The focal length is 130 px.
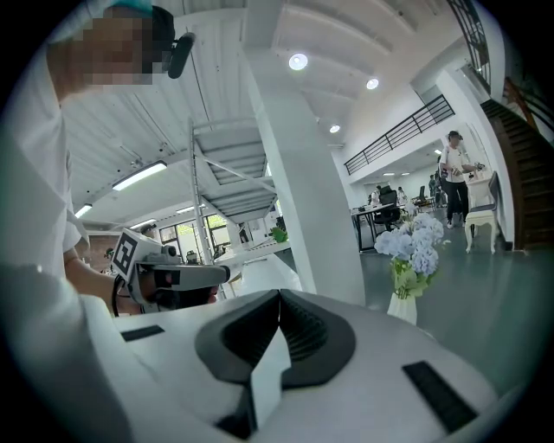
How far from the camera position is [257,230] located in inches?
196.68

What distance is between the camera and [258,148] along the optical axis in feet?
3.399

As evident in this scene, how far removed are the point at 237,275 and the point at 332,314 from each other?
1619 millimetres

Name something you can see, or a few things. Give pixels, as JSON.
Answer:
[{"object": "ceiling lamps", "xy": [298, 61]}]

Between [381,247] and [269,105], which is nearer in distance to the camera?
[381,247]

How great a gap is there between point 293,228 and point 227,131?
2.577 ft

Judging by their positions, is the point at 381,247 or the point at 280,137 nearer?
the point at 381,247

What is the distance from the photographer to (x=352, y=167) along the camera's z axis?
533.2 cm

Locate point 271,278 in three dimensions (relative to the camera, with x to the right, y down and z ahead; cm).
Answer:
(-7.7, 58.1, 129.7)

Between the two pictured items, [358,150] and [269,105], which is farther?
[358,150]

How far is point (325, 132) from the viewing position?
4608 millimetres

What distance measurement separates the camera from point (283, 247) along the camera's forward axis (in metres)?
0.743

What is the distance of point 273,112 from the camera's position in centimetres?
49.8

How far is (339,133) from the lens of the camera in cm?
471.2

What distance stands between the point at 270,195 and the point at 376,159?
214.51 inches

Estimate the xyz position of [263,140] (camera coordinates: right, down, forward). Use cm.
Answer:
(-8.6, -46.2, 66.6)

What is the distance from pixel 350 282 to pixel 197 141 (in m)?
1.221

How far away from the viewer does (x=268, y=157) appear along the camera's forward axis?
654 mm
